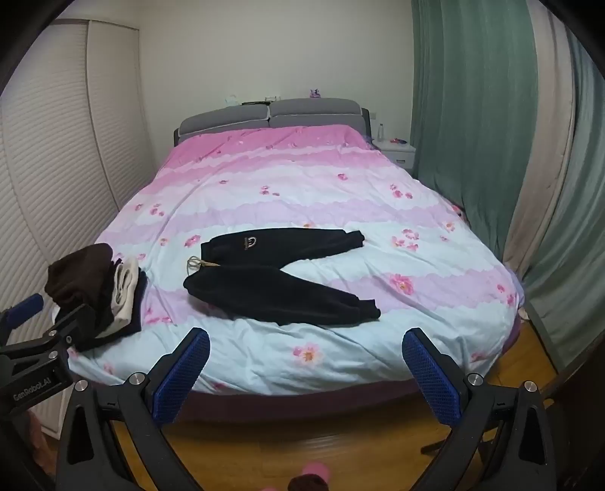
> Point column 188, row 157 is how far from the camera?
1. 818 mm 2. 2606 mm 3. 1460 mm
3.
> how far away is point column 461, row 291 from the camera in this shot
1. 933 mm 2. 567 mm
2.
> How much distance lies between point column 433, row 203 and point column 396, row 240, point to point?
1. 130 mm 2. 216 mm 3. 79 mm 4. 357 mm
4.
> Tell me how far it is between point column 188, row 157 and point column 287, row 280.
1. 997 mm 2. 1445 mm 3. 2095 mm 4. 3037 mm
2.
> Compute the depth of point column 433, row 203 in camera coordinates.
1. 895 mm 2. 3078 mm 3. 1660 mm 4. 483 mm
1.
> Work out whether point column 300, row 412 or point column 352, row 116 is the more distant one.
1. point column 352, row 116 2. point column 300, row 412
1.
